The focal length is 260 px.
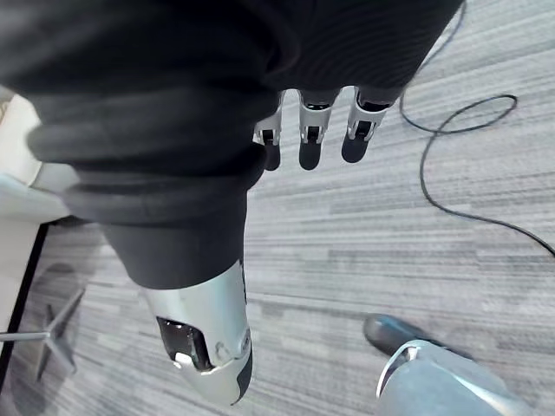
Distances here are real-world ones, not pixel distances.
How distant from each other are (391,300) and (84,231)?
1.574 meters

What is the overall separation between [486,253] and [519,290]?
0.260 feet

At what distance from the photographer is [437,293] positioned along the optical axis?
51.9 centimetres

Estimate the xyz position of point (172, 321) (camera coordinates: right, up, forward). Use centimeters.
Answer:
(-2.7, -2.8, 7.0)

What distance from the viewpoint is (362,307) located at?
580mm

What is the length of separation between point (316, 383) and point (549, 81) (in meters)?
0.818

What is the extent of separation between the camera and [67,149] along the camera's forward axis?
0.049 meters

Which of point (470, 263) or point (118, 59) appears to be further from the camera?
point (470, 263)

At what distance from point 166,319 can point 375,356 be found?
586 millimetres

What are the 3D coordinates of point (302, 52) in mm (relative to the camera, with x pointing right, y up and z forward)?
(8, 41, 65)

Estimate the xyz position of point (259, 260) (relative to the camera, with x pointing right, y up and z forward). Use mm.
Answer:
(-35, -126, 762)

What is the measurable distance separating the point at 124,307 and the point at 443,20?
124.6 centimetres

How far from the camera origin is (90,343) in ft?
3.593

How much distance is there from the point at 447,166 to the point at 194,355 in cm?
67.3

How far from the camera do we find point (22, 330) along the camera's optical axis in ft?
4.743

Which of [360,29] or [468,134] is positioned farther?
[468,134]

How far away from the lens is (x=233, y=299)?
0.075 metres

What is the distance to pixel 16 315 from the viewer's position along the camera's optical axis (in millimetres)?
1454

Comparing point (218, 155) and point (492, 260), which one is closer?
point (218, 155)

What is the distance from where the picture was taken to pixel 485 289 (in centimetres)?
48.5

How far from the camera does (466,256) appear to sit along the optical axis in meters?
0.516

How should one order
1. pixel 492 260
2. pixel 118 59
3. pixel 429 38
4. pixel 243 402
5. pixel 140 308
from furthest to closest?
pixel 140 308, pixel 243 402, pixel 492 260, pixel 429 38, pixel 118 59

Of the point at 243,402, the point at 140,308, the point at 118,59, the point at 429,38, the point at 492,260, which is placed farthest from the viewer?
the point at 140,308
